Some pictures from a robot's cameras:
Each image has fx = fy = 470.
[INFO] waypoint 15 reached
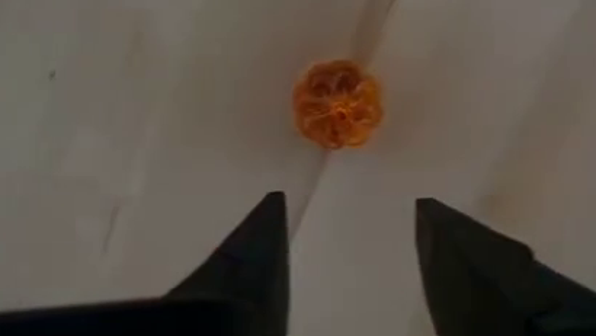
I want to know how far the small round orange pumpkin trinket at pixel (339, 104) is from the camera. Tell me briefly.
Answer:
The camera is 0.127 m from the small round orange pumpkin trinket at pixel (339, 104).
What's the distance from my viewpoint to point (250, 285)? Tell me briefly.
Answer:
Somewhere near 0.064 m.
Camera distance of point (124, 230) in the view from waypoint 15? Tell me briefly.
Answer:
Roughly 0.149 m from the viewpoint.
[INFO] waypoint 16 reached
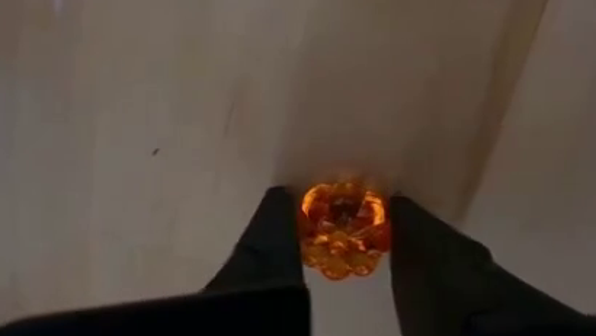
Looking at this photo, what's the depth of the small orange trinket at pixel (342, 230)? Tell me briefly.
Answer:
About 0.105 m from the camera.
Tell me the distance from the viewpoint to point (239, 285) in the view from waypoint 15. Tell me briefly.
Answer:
It's roughly 0.063 m from the lens.
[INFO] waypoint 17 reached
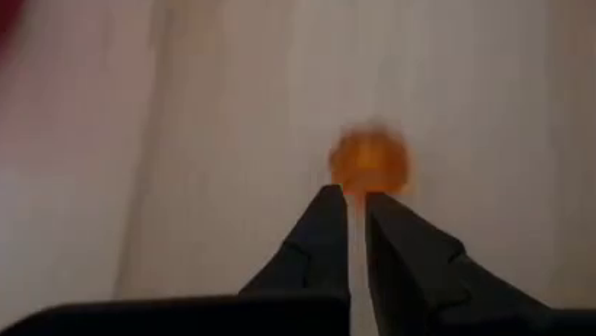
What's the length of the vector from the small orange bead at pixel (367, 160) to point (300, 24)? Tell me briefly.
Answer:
Looks like 0.052 m.
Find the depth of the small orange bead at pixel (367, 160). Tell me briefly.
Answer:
It's roughly 0.136 m from the lens.
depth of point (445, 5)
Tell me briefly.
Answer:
0.143 m or so.
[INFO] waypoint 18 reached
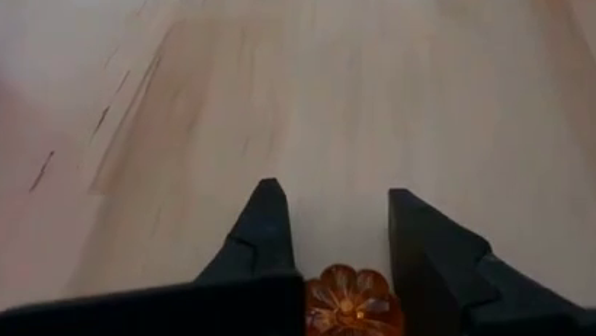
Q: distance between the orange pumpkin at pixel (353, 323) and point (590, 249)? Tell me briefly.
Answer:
Roughly 0.057 m.
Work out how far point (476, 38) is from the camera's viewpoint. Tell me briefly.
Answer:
Somewhere near 0.143 m.
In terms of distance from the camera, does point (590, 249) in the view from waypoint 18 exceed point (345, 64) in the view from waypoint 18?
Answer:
no
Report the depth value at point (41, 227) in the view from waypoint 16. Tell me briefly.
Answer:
0.135 m or so.
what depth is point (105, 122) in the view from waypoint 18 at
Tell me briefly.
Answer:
That's 0.141 m.
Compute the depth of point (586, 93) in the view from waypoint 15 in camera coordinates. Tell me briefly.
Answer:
That's 0.133 m.
